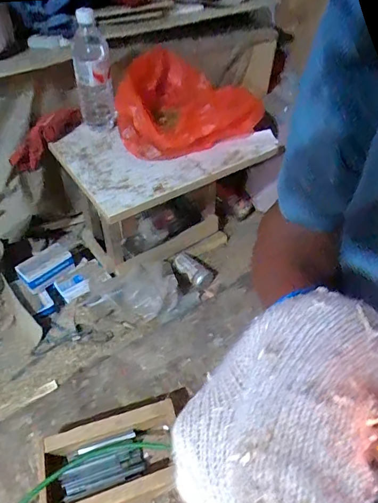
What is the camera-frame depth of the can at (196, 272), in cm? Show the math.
Opposite edges: (174, 258), (210, 283)
Real size across the line of sight ≈ 11.2 cm
Apparent size = √((210 − 174)² + (283 − 258)²) = 44 px
Focal length ≈ 400 px
Distance = focal length × real size / apparent size = 400 × 11.2 / 44 = 101.8 cm
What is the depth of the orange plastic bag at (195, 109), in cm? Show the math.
Opposite edges: (114, 102), (262, 103)
Real size across the line of sight ≈ 31.4 cm
Apparent size = √((262 − 114)² + (103 − 102)²) = 148 px
Distance = focal length × real size / apparent size = 400 × 31.4 / 148 = 84.9 cm
